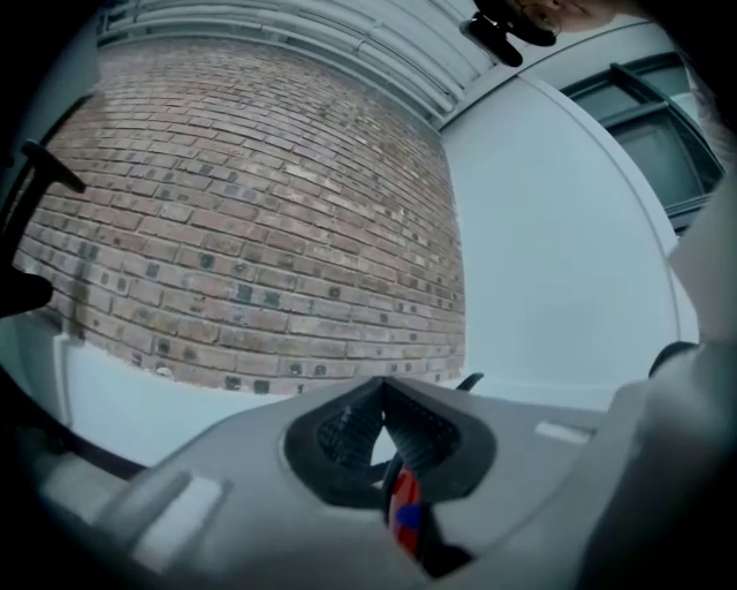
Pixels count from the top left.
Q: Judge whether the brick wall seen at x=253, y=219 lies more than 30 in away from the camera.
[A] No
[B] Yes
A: A
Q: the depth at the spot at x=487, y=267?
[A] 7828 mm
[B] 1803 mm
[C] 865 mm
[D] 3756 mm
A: C
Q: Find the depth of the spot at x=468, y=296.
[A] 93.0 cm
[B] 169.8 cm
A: A
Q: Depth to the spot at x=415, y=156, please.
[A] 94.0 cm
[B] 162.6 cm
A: A
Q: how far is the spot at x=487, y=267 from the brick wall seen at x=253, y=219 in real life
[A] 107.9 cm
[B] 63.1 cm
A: A
